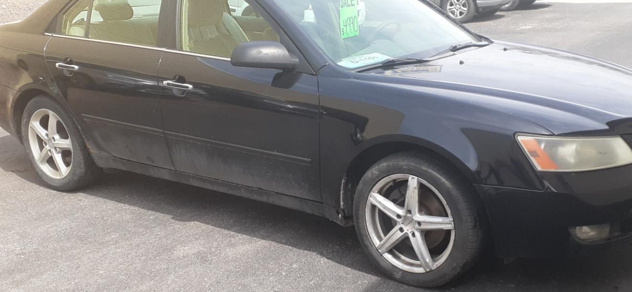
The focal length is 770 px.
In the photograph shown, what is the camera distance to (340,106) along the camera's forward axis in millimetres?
3931

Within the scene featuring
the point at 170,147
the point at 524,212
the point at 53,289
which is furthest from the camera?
the point at 170,147

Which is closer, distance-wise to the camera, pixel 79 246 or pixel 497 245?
pixel 497 245

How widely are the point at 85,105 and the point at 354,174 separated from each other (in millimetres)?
2099

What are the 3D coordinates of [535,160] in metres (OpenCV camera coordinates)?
(0.97, 0.06, 3.38)

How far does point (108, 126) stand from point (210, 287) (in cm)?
163

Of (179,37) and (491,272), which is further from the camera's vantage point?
(179,37)

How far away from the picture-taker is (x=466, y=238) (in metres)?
3.57

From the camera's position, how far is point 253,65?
13.2 ft

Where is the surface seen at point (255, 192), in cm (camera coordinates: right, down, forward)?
(-35, 27, 449)

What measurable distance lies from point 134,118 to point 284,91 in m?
1.22

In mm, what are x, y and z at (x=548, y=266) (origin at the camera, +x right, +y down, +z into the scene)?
(1209, 629, 3947)

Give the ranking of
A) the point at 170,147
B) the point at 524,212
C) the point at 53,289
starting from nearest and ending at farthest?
1. the point at 524,212
2. the point at 53,289
3. the point at 170,147

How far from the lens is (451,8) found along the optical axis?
1513cm

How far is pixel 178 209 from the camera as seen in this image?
5165mm

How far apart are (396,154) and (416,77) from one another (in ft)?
1.43

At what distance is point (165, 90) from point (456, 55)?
1.72 m

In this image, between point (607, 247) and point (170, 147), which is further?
point (170, 147)

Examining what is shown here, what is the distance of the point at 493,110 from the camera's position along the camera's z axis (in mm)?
3518

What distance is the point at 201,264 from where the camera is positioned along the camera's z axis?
13.9 feet

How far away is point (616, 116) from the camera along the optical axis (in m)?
3.51

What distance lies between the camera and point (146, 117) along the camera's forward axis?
190 inches

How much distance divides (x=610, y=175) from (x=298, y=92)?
5.35 ft
